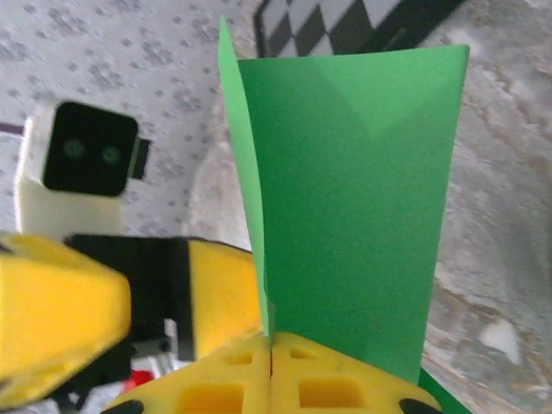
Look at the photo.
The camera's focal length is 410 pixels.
The camera is separated from the point at column 177, row 97 by 25.3 inches.
The distance from the camera to the point at column 261, row 129 is 3.8 inches.
The estimated depth of the point at column 63, row 8 from the camera is 21.5 inches.
The photo places the point at column 407, row 226 at a depth of 4.0 inches.
The depth at the point at column 359, row 140 is 3.8 inches.
